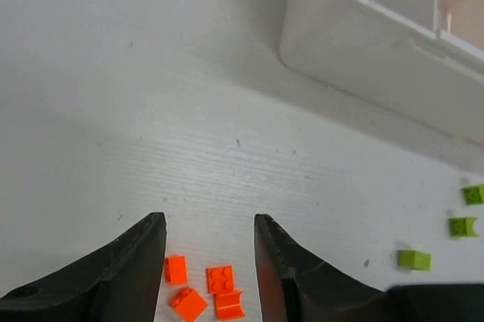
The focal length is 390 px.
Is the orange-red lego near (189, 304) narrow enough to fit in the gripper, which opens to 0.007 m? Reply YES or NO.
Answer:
NO
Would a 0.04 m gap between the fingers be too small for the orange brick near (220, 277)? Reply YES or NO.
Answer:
NO
